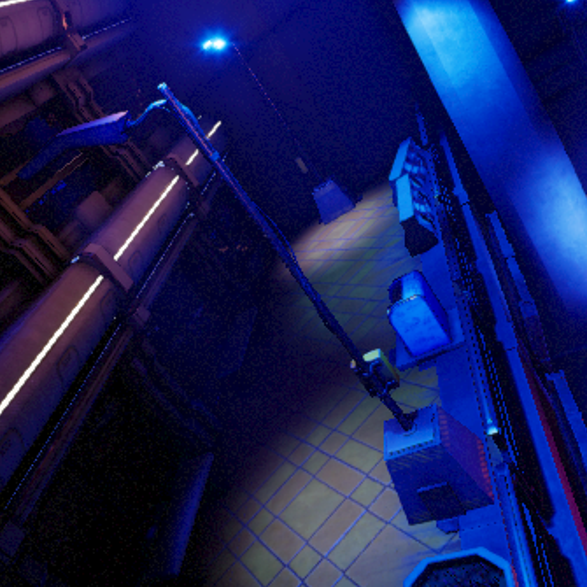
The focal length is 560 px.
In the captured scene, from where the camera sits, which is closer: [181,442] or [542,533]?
[542,533]

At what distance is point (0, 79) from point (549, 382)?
33.6 ft

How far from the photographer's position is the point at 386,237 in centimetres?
1472

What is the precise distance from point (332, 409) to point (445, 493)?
3496 millimetres

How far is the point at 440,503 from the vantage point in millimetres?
6904

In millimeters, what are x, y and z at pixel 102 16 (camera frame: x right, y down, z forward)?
(-5036, -7073, 14789)

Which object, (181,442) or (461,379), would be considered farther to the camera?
(181,442)

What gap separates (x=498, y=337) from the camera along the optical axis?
342 inches

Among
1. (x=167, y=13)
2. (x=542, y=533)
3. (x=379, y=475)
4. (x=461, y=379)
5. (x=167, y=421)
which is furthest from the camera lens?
(x=167, y=13)

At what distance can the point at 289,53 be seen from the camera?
56.2 ft

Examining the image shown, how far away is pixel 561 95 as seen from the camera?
1833cm

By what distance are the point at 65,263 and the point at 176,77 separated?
10.0 m

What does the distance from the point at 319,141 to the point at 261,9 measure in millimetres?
3935

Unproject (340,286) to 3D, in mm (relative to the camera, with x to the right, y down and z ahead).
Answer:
(1023, -87, 13976)

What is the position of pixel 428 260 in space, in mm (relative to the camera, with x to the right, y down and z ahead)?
(2678, -600, 12483)

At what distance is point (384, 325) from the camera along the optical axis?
1145 centimetres

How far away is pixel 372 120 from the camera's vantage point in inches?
733

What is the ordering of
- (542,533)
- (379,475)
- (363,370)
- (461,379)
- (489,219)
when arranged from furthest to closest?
(489,219)
(461,379)
(379,475)
(363,370)
(542,533)

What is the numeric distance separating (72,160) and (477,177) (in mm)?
12862

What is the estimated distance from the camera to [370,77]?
1843 centimetres

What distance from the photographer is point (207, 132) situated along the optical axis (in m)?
16.7

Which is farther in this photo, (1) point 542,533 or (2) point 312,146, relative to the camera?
(2) point 312,146

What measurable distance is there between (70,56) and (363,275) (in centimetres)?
833
